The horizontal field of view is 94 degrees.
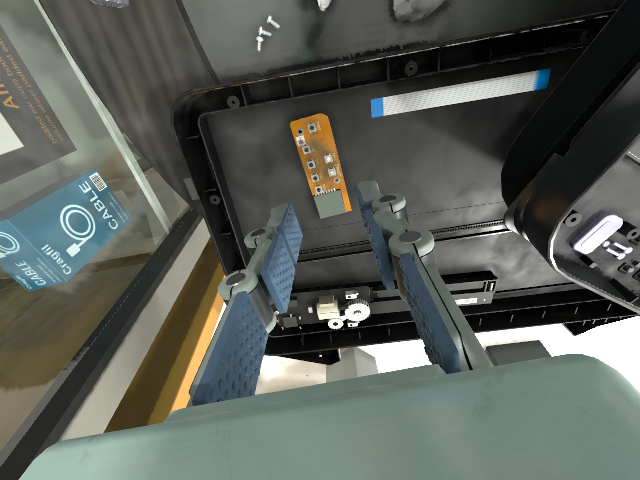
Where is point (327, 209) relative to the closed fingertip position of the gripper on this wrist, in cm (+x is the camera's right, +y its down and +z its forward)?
(0.2, -2.0, 10.2)

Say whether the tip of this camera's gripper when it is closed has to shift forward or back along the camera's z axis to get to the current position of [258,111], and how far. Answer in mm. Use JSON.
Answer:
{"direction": "forward", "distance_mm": 61}

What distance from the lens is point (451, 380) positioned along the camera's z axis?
0.140 feet

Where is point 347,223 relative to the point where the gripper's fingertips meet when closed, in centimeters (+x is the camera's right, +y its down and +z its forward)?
(2.2, -0.8, 11.7)

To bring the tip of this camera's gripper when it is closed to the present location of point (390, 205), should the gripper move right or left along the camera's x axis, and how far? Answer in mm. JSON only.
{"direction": "right", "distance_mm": 28}

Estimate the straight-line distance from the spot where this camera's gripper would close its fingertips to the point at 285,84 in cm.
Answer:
12.2

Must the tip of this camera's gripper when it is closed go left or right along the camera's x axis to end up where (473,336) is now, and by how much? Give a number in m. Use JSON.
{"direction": "right", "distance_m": 0.034}

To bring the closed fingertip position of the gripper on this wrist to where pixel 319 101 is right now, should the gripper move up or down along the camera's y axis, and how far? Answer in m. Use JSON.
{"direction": "up", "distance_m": 0.097}

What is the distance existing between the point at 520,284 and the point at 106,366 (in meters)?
0.40

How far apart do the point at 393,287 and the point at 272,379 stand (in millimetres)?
1302

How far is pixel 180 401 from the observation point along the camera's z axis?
291mm

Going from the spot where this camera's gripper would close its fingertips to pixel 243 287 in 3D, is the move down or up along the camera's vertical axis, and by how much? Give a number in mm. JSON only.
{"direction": "down", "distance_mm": 26}

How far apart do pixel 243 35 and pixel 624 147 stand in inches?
8.62

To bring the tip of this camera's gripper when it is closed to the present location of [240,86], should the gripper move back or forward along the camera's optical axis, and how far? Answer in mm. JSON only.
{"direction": "forward", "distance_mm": 34}

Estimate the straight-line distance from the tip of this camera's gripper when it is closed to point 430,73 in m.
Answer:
0.13

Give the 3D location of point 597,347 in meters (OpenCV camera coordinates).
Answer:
(1.083, 0.419, 1.175)

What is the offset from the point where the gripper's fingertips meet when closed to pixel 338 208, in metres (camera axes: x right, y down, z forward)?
(0.012, -0.020, 0.101)

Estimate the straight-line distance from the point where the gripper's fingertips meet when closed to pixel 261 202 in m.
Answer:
0.12

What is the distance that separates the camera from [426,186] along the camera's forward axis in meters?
0.27

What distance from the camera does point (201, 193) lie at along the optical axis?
24.0 cm
